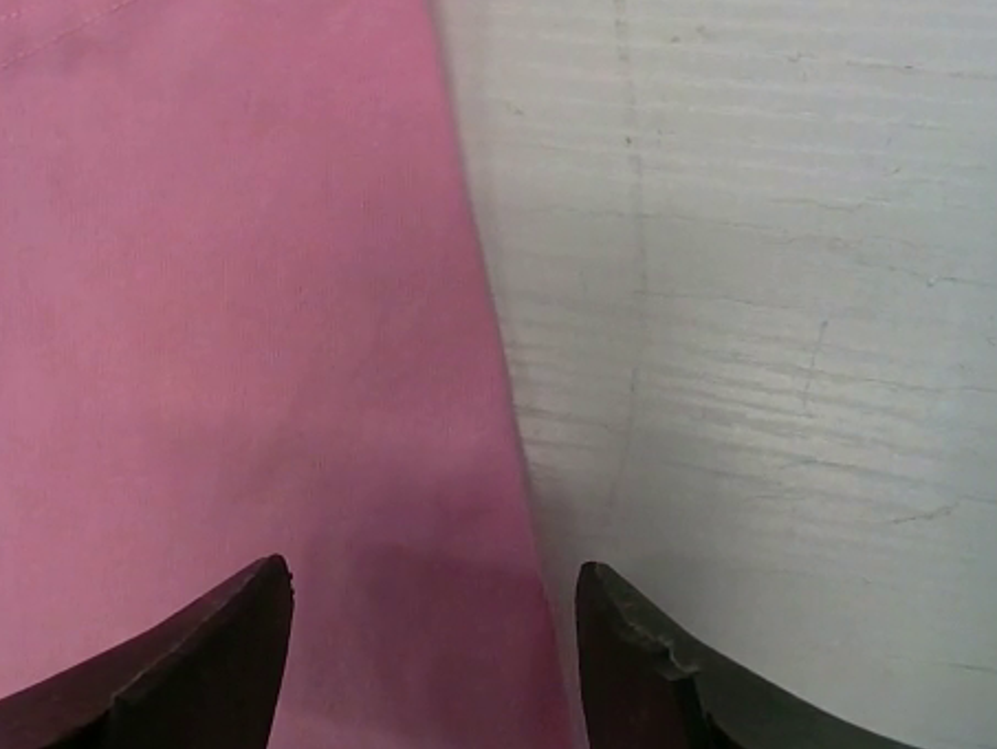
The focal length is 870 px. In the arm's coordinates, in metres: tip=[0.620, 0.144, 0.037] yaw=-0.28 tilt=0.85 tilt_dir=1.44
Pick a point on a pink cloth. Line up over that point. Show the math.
Pink cloth: pixel (126, 311)
Going straight down, the gripper lands at: (443, 571)
Error right in the picture ≈ -0.062 m
Error up in the picture ≈ 0.049 m
Picture right, in the arm's axes = (cos(yaw), sin(yaw)) = (cos(-0.28), sin(-0.28)) = (0.961, -0.276)
Picture up, in the arm's axes = (-sin(yaw), cos(yaw)) = (0.276, 0.961)
Move = error right × picture right + error up × picture up = -0.062 × (0.961, -0.276) + 0.049 × (0.276, 0.961) = (-0.046, 0.064) m
Target = tip + move = (0.620, 0.144) + (-0.046, 0.064) = (0.574, 0.208) m
Length of the move = √((-0.046)² + 0.064²) = 0.079 m
Lined up before the move (within 0.02 m)? 0.079 ≥ 0.02, so no
